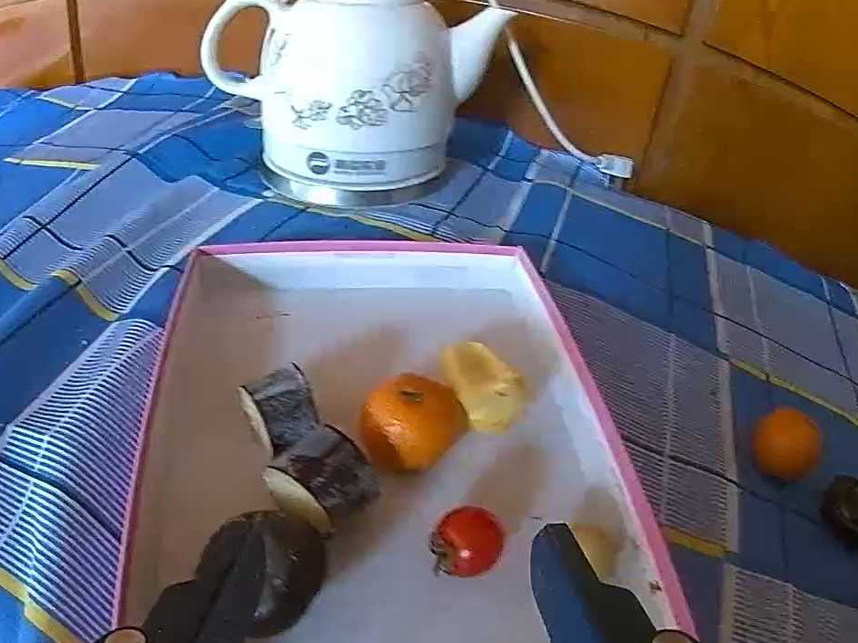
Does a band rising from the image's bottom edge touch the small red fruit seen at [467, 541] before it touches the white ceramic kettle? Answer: yes
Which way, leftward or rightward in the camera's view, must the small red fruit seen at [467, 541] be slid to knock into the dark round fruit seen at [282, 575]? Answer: leftward
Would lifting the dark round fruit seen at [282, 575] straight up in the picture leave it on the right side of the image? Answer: no
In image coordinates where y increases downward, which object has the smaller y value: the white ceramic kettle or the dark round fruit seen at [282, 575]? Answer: the white ceramic kettle
